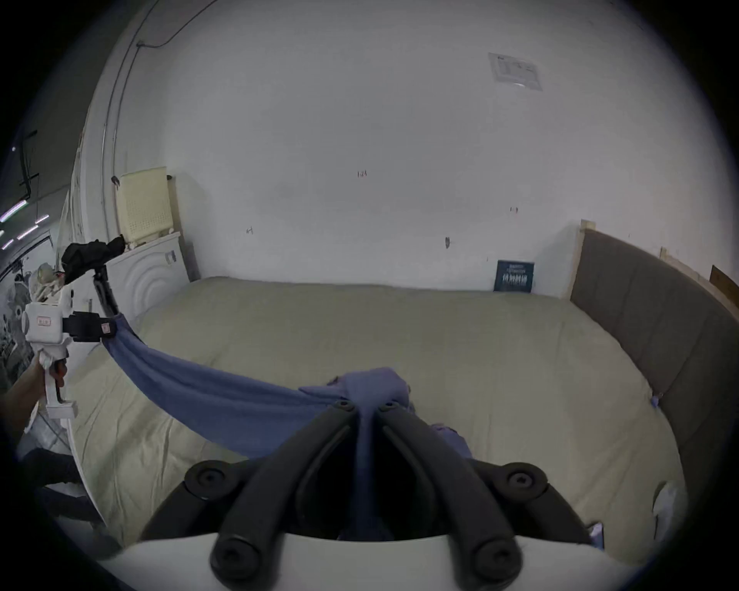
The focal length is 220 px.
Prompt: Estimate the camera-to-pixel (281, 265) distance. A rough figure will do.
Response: 1.07 m

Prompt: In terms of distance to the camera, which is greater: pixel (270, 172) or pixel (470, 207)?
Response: Pixel (270, 172)

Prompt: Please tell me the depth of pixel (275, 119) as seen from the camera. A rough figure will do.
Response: 0.75 m

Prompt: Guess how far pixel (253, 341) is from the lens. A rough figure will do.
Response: 0.57 m

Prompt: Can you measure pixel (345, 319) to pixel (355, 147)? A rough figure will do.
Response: 0.68 m

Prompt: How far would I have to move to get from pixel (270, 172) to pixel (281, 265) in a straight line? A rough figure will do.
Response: 0.47 m

